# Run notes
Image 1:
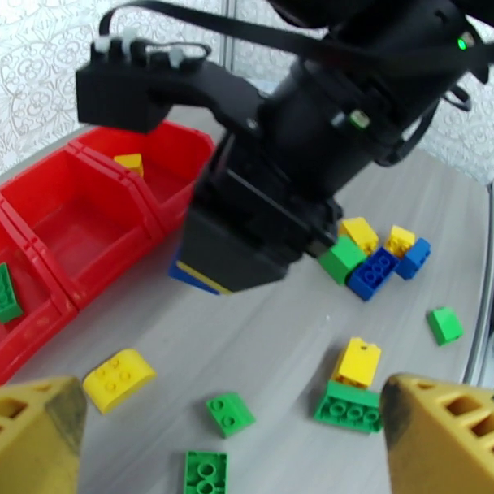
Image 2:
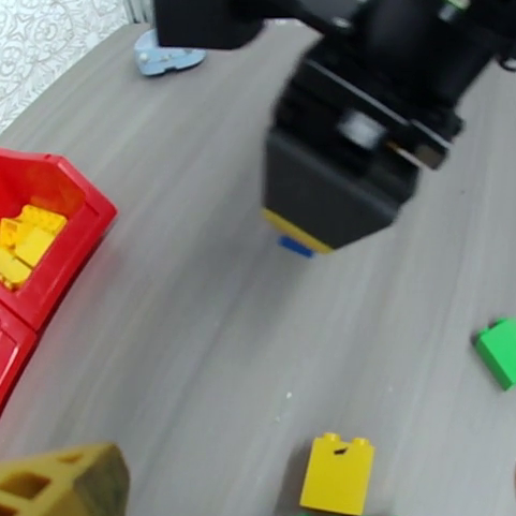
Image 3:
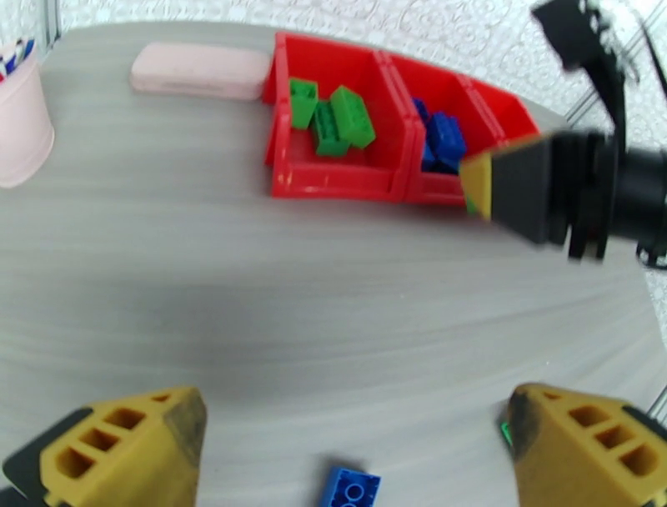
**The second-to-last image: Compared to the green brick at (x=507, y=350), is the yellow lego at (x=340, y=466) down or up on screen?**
down

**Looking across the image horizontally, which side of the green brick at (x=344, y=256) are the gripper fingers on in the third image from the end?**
left

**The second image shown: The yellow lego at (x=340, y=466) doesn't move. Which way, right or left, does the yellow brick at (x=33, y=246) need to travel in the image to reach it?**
right

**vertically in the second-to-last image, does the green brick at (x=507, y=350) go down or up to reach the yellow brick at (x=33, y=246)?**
up

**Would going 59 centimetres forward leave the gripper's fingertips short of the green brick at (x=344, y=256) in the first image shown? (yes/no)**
no

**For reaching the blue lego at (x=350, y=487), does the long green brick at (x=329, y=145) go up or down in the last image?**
down

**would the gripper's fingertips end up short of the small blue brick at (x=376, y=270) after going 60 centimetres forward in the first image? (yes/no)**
no

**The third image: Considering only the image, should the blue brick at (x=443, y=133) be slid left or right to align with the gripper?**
left

